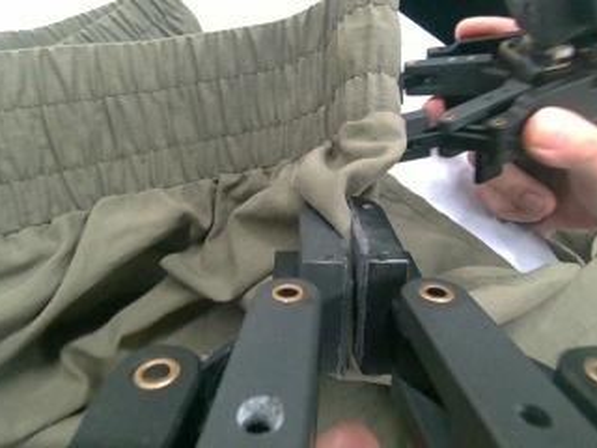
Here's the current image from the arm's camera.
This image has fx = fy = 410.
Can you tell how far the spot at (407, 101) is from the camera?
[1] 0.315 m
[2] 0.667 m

[1]

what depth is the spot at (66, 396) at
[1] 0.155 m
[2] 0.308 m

[1]

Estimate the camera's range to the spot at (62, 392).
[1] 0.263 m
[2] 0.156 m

[2]

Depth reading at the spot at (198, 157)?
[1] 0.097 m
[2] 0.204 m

[2]

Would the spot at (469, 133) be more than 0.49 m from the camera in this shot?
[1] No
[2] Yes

[1]

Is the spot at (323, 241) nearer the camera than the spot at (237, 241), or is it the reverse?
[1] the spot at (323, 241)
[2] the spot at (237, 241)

[1]

